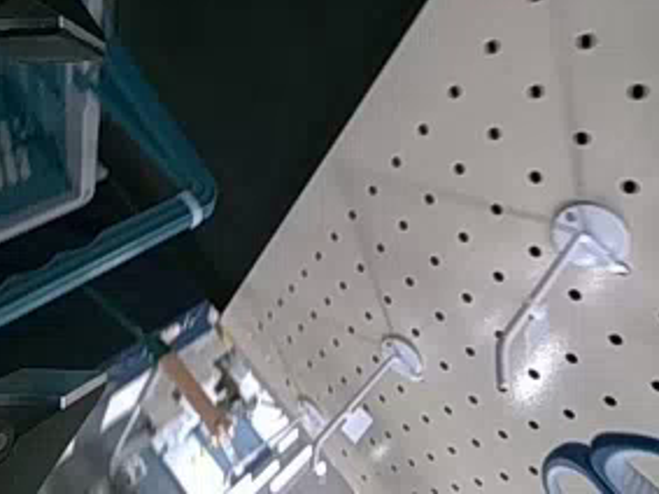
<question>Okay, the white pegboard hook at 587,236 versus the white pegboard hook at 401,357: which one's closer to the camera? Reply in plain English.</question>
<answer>Going with the white pegboard hook at 587,236.</answer>
